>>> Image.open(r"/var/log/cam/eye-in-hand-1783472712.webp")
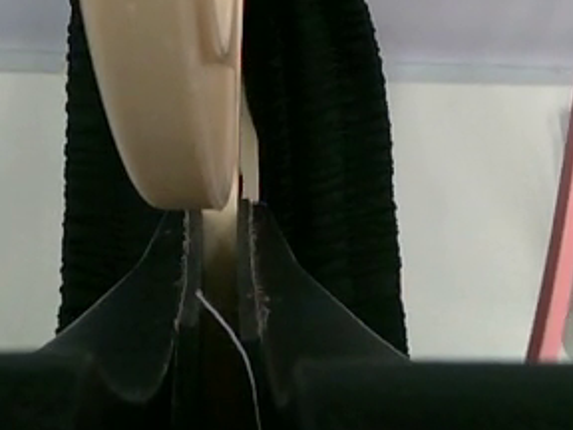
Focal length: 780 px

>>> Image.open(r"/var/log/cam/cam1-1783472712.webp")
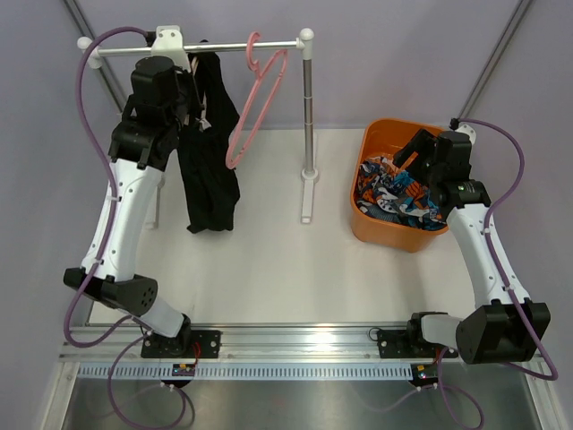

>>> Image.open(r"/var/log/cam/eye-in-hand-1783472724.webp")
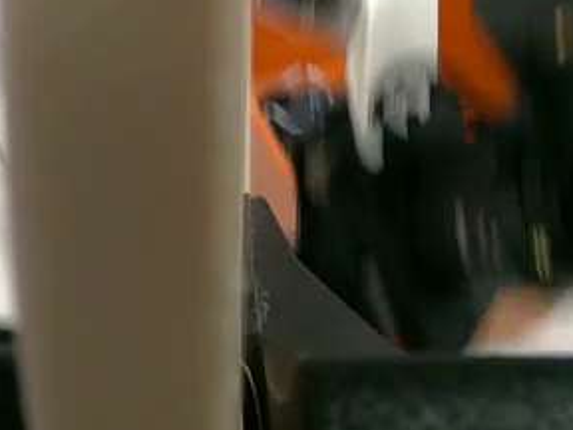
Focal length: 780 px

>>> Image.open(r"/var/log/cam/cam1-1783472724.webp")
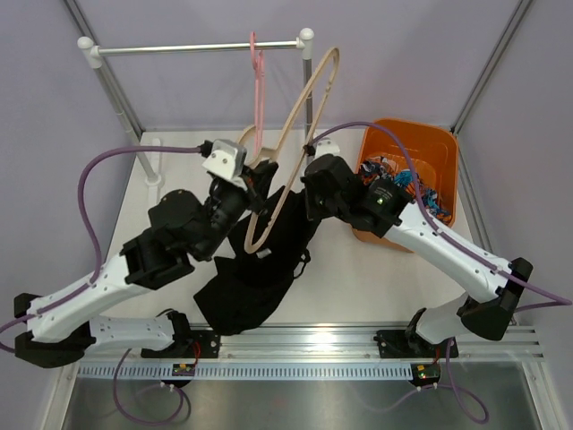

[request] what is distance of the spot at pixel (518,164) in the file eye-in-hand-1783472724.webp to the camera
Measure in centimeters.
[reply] 22.1cm.
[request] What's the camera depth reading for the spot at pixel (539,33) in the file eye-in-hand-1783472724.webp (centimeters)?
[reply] 15.9cm.
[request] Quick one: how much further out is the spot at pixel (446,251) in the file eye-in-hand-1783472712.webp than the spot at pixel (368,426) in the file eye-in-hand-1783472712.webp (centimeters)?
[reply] 58.7cm.
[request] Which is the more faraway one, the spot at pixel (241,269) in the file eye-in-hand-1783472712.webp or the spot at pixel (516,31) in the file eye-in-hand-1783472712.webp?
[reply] The spot at pixel (516,31) in the file eye-in-hand-1783472712.webp.
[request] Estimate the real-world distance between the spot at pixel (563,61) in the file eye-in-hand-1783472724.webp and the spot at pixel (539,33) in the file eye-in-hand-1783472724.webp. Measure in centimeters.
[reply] 0.8cm.
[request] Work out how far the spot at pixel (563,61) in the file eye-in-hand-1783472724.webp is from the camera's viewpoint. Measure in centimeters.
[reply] 15.5cm.
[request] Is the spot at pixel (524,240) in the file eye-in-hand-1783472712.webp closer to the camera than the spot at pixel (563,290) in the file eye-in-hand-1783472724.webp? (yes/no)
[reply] No.
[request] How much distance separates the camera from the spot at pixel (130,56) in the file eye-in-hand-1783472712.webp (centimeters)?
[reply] 7.1cm.
